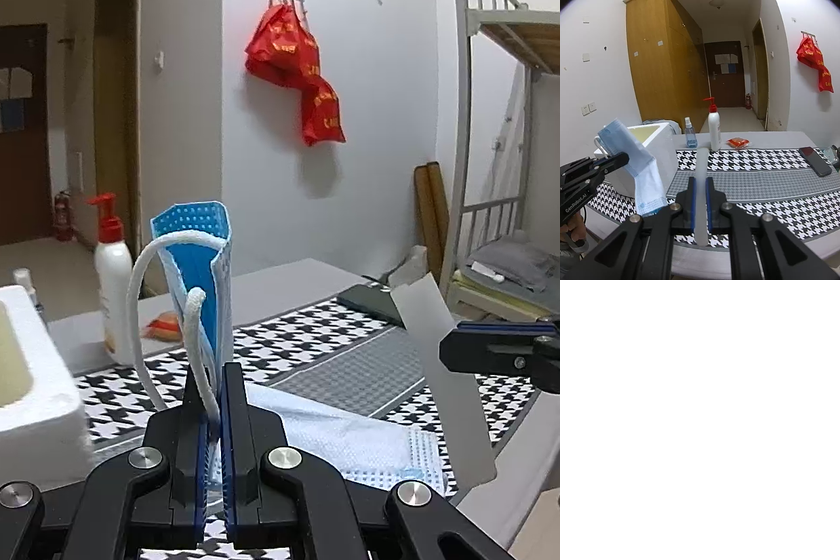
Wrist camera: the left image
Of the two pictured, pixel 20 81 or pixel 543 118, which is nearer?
pixel 543 118

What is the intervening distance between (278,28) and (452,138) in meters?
1.45

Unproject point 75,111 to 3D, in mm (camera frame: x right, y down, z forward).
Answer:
(-1619, -1372, 2891)

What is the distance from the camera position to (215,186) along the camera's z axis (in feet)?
5.13

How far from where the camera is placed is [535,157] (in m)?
1.96

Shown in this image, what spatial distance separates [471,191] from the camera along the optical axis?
91.70 inches

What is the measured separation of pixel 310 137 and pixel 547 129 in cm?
141.5

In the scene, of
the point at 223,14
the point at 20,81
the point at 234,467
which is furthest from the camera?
the point at 20,81

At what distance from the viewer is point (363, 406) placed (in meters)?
0.42

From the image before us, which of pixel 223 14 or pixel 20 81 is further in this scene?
pixel 20 81

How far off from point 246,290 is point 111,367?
11.30 inches

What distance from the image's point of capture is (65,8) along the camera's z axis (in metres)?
2.83

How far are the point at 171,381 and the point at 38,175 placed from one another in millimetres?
3631

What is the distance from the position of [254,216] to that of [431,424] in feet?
4.45

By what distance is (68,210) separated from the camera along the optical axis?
3392mm

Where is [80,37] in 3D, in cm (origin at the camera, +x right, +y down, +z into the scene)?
(-146.9, -188.3, 254.6)

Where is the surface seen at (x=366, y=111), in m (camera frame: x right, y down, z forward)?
(0.450, -0.820, 1.922)

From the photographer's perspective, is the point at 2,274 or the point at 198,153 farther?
the point at 2,274

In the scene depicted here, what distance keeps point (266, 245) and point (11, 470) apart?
1.63m

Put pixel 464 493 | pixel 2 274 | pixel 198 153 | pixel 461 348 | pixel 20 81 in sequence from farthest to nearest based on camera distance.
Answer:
pixel 20 81 → pixel 2 274 → pixel 198 153 → pixel 464 493 → pixel 461 348

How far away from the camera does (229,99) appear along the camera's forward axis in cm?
142.8

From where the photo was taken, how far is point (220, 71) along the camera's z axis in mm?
1384

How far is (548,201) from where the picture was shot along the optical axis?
1.96 m
